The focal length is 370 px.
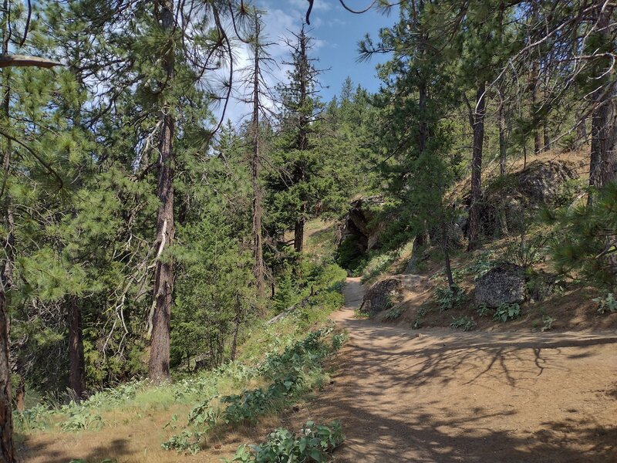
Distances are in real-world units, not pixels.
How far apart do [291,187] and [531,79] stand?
1457cm

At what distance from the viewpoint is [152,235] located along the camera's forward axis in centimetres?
1175

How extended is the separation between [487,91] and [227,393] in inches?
242

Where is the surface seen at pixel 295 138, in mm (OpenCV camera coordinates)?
(-691, -5049, 20156)

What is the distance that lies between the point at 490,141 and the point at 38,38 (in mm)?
19422

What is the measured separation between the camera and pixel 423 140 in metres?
15.9

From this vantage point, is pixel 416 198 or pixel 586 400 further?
pixel 416 198

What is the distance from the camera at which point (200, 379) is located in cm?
841

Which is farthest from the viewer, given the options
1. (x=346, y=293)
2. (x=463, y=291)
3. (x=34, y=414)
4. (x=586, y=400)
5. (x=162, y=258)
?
(x=346, y=293)

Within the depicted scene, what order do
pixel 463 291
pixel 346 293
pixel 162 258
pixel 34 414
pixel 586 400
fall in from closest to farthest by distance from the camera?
pixel 586 400, pixel 34 414, pixel 162 258, pixel 463 291, pixel 346 293

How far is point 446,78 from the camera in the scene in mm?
14656

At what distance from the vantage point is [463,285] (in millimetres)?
10898

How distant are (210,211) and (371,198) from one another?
1661 cm

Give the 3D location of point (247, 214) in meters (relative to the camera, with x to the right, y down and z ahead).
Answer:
(-3.08, -0.83, 18.66)

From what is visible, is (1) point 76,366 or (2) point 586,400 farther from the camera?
(1) point 76,366

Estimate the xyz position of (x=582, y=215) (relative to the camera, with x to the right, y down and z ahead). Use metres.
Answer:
(2.23, -0.13, 3.01)

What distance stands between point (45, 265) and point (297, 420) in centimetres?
478

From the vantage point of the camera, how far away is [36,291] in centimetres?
614

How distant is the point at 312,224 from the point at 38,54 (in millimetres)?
34800

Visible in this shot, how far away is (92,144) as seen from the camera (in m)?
6.09

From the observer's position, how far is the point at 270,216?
19.6m

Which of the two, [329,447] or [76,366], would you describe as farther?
[76,366]

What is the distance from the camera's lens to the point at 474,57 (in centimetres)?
600
